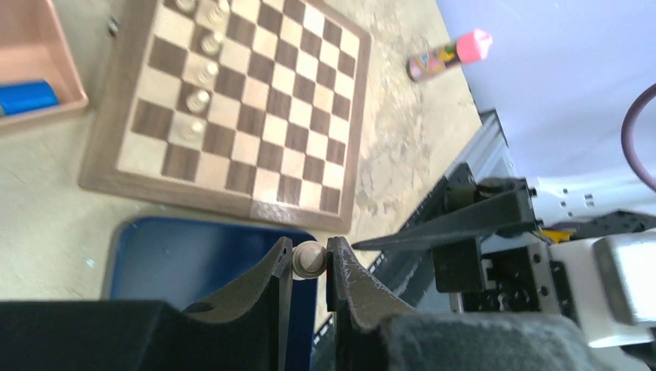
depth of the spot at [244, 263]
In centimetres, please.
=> 35.6
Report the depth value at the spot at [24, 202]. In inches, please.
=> 9.9
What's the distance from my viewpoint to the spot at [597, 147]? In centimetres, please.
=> 65.9
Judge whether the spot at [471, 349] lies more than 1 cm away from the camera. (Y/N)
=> Y
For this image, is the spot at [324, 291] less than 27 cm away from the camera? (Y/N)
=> N
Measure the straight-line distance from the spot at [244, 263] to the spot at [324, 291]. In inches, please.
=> 4.7
